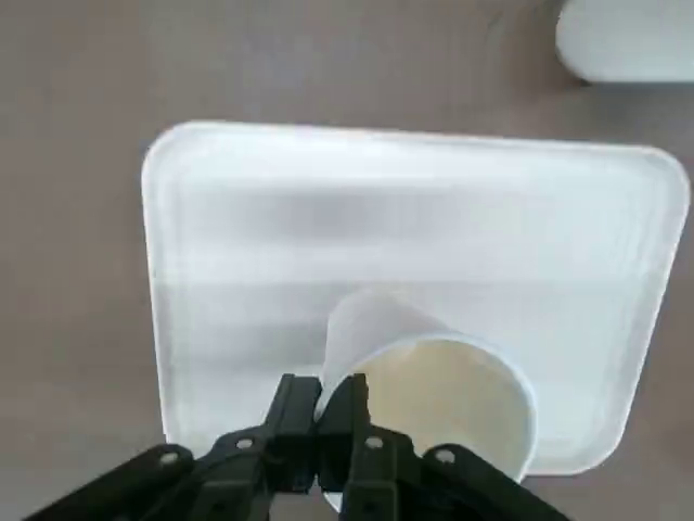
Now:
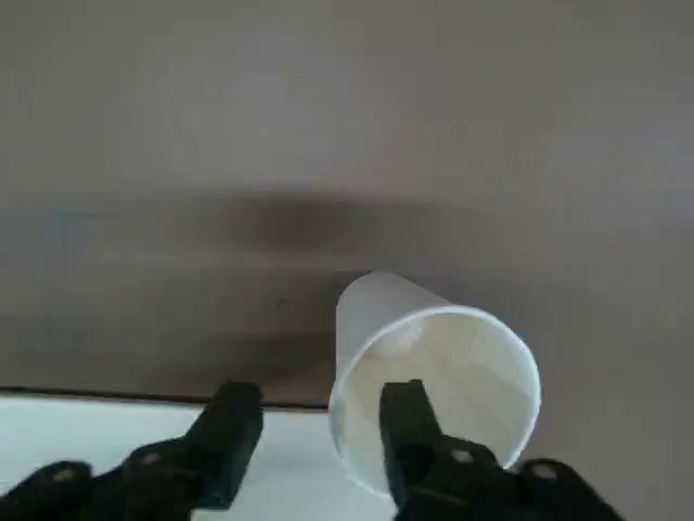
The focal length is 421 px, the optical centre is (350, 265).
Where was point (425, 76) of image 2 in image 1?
out of view
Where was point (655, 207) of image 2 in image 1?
out of view
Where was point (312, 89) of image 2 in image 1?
out of view
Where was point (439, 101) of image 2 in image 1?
out of view
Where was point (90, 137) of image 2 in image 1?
out of view
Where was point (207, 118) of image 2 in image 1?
out of view
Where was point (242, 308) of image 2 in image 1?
[454, 26]
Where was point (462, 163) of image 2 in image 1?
out of view
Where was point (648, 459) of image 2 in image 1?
out of view
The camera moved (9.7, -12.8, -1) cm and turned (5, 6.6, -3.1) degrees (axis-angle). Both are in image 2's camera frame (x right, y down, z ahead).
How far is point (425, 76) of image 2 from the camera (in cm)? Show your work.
In image 1: out of view, so can't triangulate
Depth by eye ≈ 23.1 cm
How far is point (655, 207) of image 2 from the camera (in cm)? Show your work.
In image 1: out of view, so can't triangulate
Depth by eye ≈ 26.7 cm
